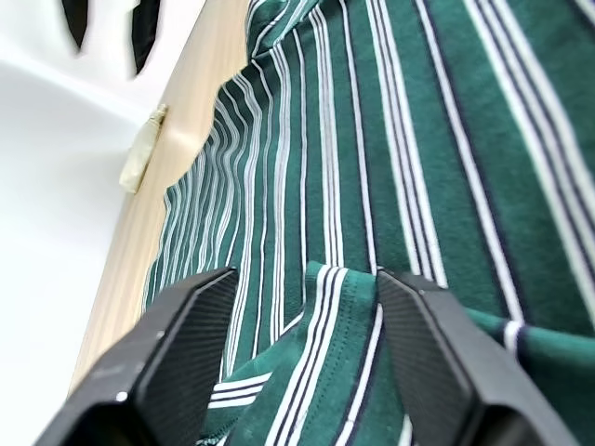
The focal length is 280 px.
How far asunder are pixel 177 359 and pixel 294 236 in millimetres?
109

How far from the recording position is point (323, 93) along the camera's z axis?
6.77 inches

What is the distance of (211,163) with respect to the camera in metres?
0.33

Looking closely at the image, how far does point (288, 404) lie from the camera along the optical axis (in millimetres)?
117

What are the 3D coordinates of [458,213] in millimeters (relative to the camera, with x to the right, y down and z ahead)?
(55, -10, 99)

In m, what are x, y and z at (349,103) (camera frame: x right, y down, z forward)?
(0.026, -0.075, 0.152)

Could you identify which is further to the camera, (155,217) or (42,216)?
(42,216)

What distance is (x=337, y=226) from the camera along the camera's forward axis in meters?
0.14

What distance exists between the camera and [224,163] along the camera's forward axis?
29.2 centimetres

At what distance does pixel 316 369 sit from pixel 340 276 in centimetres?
3.9

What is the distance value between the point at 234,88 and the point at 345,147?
0.20m

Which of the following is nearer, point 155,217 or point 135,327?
point 135,327

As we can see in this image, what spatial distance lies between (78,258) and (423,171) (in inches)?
31.82

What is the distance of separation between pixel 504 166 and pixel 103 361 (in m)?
0.12

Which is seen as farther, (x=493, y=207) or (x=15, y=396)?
(x=15, y=396)

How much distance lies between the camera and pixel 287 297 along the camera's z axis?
0.504ft

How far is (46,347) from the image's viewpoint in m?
0.57

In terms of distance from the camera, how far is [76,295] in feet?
2.11

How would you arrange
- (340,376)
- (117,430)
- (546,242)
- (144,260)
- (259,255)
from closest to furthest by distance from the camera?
(117,430) → (546,242) → (340,376) → (259,255) → (144,260)

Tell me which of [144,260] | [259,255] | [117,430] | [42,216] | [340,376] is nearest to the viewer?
[117,430]

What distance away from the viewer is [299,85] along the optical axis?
7.78 inches

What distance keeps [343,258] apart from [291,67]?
0.16 metres

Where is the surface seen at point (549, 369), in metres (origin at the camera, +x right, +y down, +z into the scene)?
(0.055, 0.028, 0.062)
